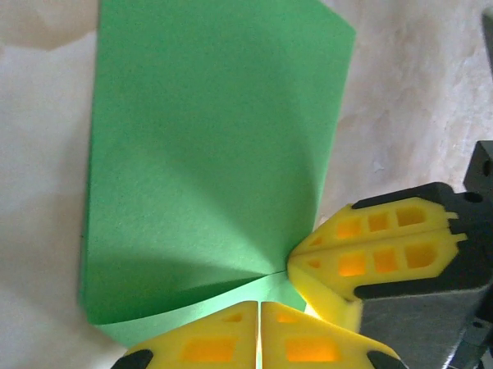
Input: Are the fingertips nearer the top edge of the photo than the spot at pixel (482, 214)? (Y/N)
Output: N.
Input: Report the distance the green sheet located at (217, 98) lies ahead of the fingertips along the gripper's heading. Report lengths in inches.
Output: 1.1 in or so.
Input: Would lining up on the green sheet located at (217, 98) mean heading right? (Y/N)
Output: N
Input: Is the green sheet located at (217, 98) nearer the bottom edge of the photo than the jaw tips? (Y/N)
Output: N.
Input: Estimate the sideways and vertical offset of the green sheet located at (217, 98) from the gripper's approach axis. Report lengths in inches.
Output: The gripper should go 0.5 in left and 2.3 in up.
